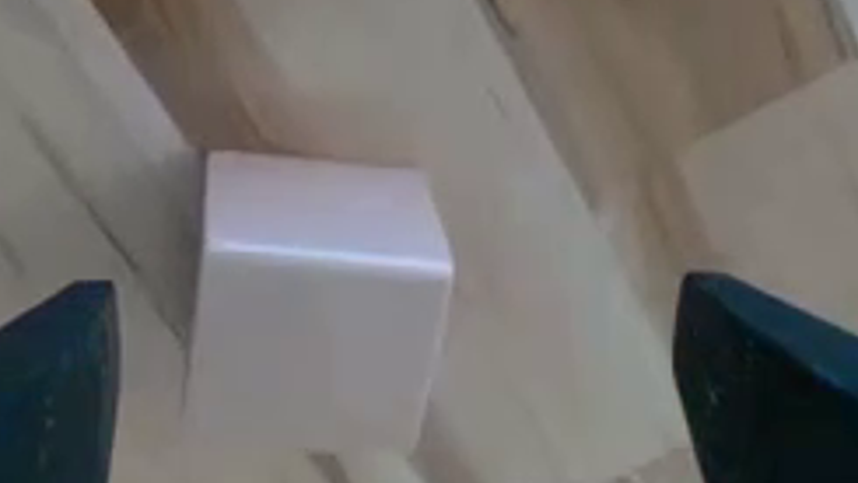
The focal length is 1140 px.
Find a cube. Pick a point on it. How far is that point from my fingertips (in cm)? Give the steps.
Where the fingertips would meet: at (413, 321), depth: about 10.9 cm
Cube: at (323, 302), depth: about 13.8 cm
Ahead = object depth - fingertip depth = 13.8 - 10.9 = 2.9 cm
Right of the fingertips: about -0.8 cm
Down from the fingertips: about 0.3 cm
Distance = sqrt(ahead^2 + right^2 + down^2) = sqrt(2.9^2 + (-0.8)^2 + 0.3^2) = 3.0 cm
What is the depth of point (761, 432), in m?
0.09
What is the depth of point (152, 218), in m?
0.16
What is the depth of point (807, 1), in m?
0.16
